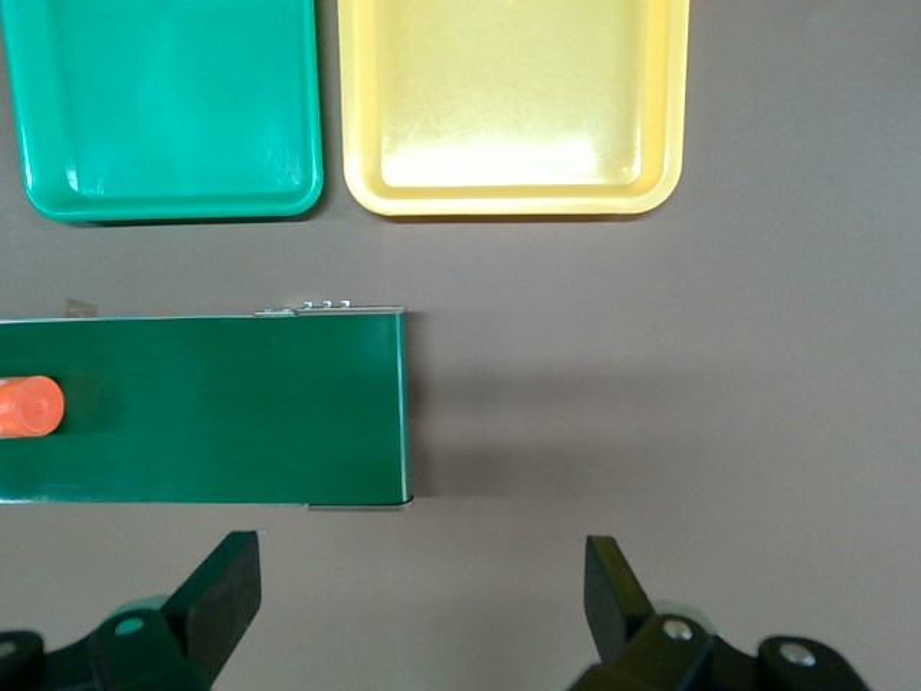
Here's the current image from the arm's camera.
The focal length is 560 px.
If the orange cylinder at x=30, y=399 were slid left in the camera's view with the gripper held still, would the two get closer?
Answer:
no
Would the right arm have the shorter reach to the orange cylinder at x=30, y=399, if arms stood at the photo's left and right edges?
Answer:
no
